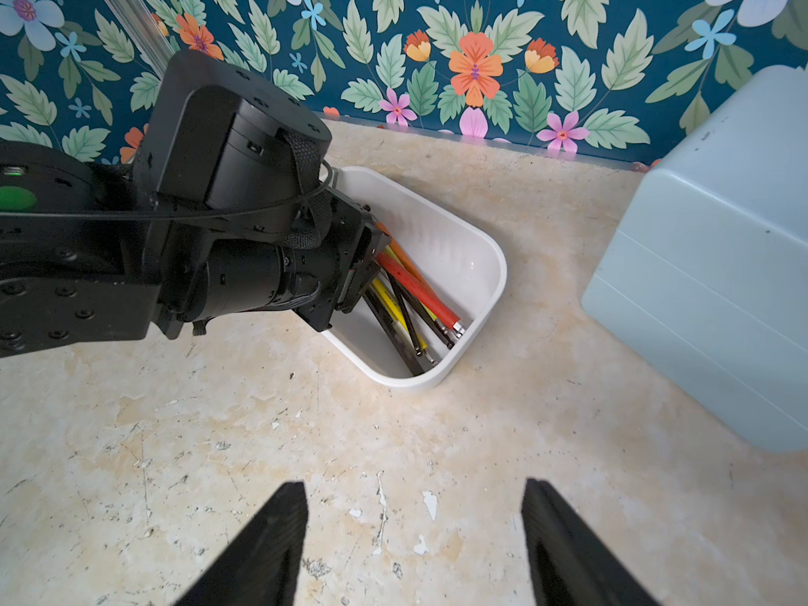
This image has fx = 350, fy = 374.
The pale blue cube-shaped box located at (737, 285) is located 237 mm from the end effector's fingertips.
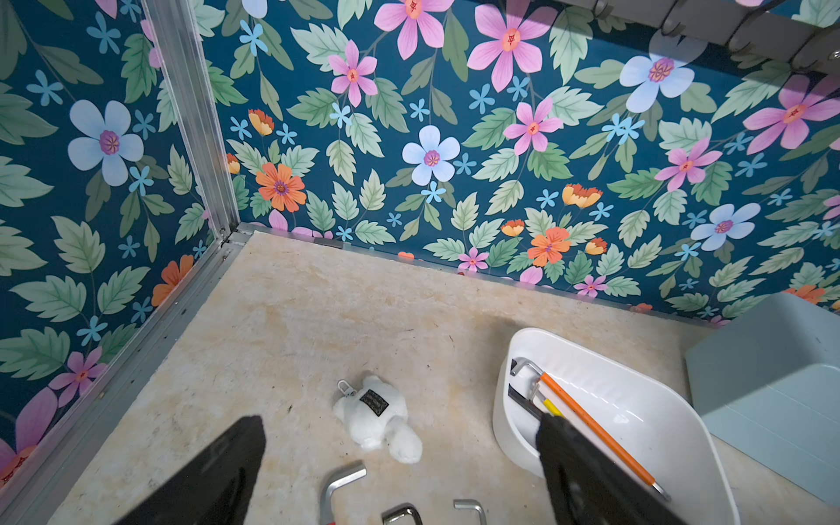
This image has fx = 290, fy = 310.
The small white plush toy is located 246 mm from the end effector's fingertips.
